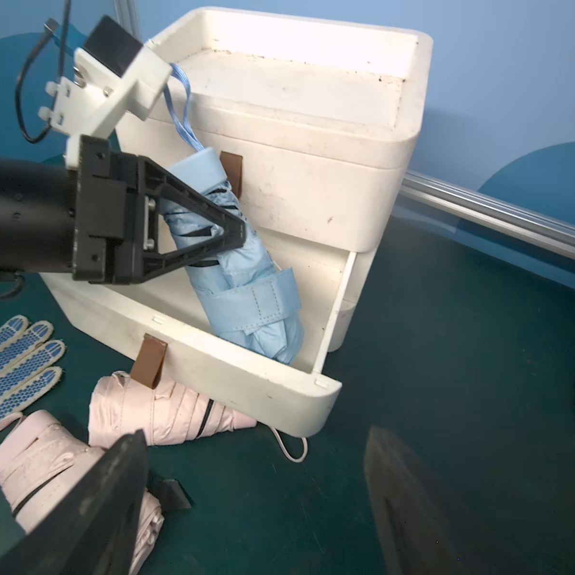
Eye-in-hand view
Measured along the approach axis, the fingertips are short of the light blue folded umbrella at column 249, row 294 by 17 cm.
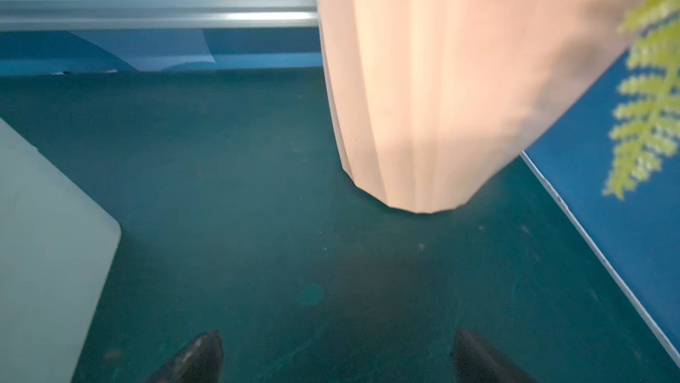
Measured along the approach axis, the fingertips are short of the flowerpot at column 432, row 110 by 8 cm.
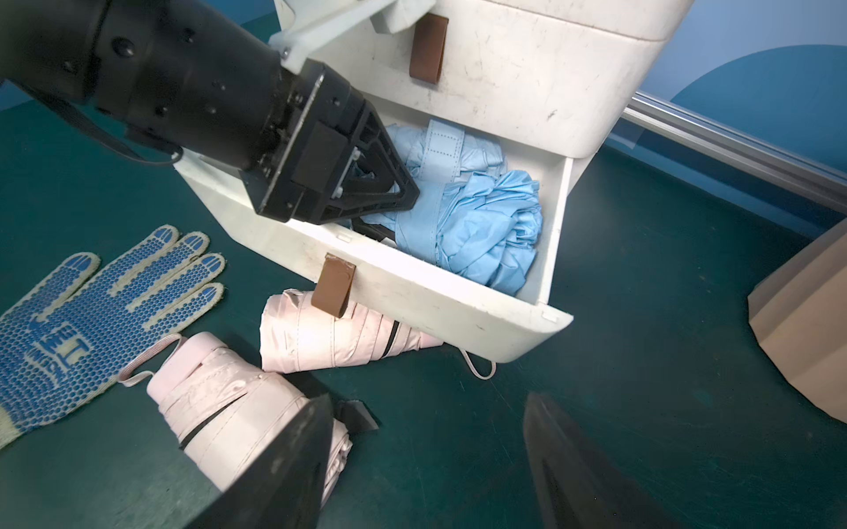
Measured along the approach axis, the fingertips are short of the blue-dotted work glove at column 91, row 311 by 16 cm.
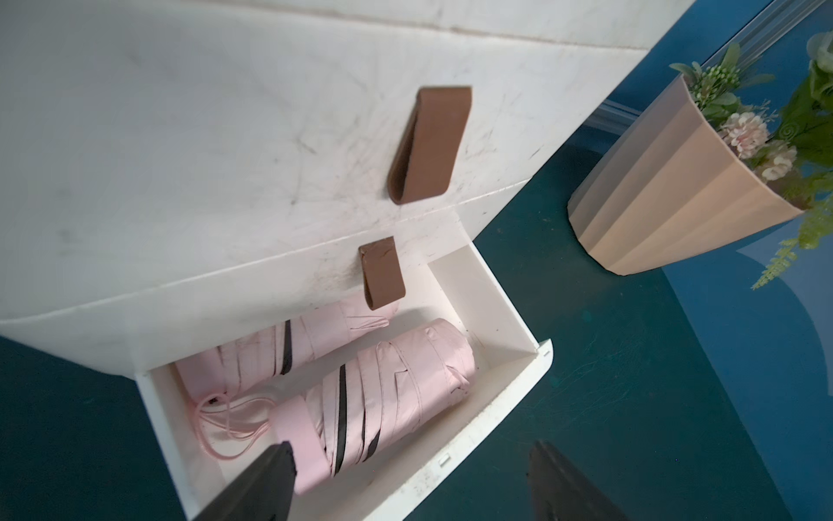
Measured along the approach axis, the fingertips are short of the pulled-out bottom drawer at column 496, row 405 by 8 cm.
